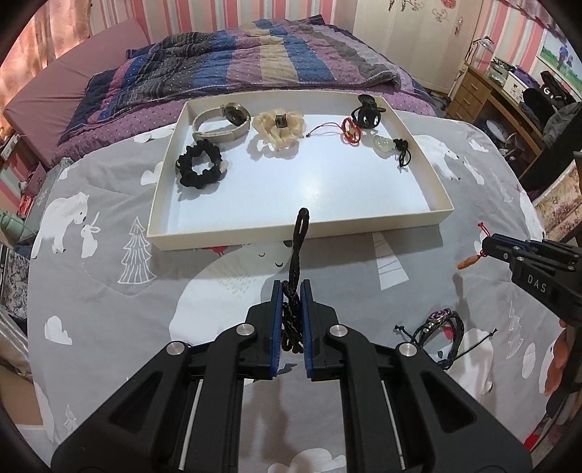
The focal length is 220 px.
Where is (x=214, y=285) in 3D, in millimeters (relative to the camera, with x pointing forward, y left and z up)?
(193, 70, -49)

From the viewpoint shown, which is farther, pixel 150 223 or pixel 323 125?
pixel 323 125

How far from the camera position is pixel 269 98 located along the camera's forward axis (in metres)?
0.30

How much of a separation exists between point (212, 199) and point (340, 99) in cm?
25.3

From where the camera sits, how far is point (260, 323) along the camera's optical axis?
82mm

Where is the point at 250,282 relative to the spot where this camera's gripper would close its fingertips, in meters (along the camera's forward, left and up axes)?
(0.066, 0.036, -0.011)

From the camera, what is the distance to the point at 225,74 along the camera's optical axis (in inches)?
32.09

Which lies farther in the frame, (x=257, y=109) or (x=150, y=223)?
(x=257, y=109)

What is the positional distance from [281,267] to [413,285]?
13.6 centimetres

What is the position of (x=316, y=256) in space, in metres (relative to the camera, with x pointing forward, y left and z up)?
(0.212, -0.024, -0.023)

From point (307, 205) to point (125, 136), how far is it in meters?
1.02

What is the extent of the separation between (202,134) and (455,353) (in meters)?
0.39

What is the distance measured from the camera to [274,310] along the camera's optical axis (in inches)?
3.49

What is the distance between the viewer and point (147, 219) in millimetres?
219

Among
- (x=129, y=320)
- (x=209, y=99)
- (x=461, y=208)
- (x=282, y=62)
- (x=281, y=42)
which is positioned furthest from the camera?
(x=281, y=42)

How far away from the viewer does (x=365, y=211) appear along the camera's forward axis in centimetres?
23.8

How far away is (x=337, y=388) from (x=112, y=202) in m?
0.33

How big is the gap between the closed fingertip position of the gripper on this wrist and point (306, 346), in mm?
62

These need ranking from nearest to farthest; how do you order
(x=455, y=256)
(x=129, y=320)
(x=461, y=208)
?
(x=129, y=320) < (x=455, y=256) < (x=461, y=208)

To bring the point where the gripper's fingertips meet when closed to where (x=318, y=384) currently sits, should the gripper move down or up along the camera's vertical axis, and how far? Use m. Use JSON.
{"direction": "down", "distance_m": 0.094}

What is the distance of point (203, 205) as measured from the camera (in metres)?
0.23

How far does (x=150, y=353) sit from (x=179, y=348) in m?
0.15

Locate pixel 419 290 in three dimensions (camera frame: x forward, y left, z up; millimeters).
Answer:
(200, -133, -60)

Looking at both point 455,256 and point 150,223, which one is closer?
point 150,223

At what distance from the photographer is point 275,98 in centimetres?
29.9

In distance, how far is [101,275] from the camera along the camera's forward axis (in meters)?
0.18

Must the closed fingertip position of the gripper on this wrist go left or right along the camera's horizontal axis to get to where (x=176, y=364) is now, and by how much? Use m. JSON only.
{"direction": "left", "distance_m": 0.035}
